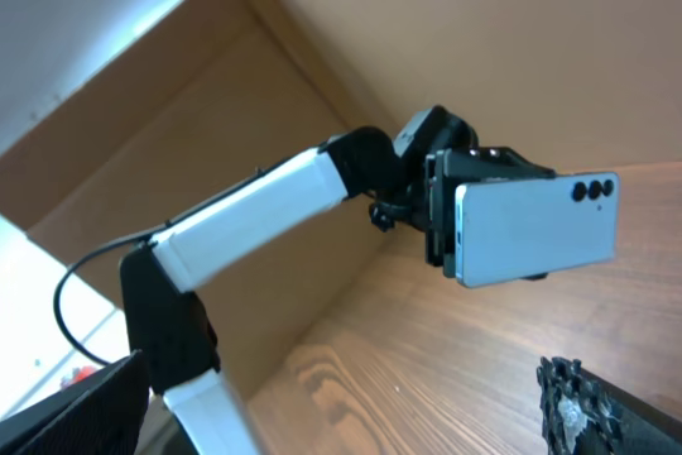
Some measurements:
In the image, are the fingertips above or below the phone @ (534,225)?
Below.

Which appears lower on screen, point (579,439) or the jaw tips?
Point (579,439).

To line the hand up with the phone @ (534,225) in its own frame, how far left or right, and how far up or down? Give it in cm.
13.1cm to the right, then 4.8cm down.

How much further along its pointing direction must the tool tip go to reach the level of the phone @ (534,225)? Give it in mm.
192mm.

